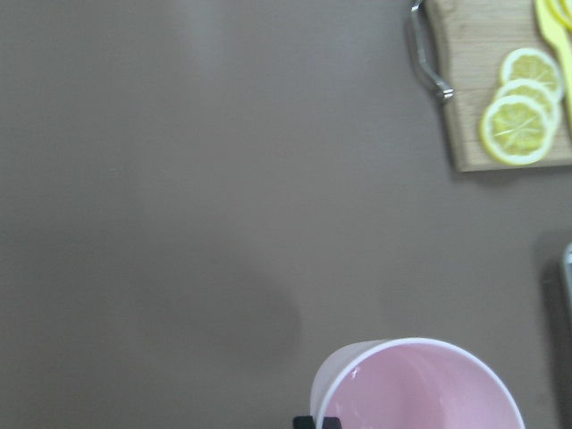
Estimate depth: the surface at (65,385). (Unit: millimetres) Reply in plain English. About 270 mm.
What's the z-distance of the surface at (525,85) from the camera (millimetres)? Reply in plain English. It's 339 mm away.
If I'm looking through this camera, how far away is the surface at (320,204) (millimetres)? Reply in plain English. Estimated at 321 mm.
